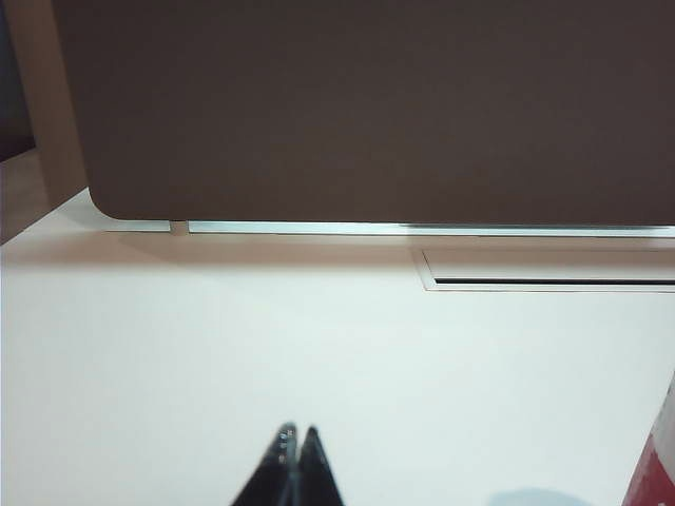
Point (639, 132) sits 23.1 inches from the camera.
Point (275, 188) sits 24.0 inches from the camera.
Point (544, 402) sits 14.2 inches from the camera.
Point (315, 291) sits 20.0 inches from the camera.
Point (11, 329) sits 17.0 inches from the camera.
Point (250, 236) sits 25.2 inches from the camera.
